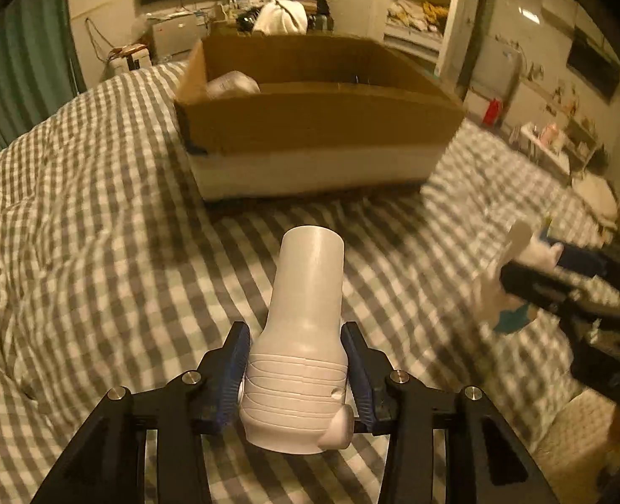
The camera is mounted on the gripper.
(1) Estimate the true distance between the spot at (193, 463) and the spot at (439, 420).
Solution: 2.8 in
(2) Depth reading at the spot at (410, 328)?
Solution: 6.7 in
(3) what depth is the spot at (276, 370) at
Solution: 3.3 in
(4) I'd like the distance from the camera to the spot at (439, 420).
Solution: 2.4 in
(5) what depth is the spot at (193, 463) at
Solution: 1.5 in
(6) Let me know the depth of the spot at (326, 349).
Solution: 3.6 in
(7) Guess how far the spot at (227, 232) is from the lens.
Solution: 7.3 in
